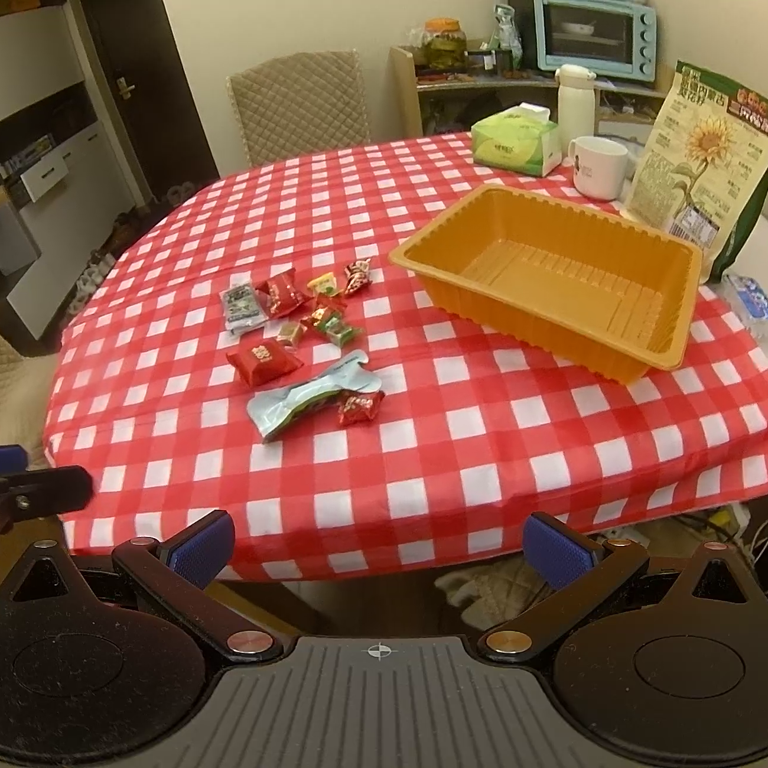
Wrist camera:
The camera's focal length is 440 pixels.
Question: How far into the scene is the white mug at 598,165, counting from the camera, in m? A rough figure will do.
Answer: 0.52 metres

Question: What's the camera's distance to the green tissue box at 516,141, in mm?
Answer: 606 millimetres

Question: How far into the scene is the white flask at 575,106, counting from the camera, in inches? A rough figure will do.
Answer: 23 inches

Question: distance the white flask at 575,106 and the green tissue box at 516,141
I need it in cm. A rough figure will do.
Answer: 16 centimetres

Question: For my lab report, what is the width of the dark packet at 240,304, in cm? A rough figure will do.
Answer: 4 centimetres

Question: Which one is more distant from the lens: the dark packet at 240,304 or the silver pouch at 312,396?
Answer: the dark packet

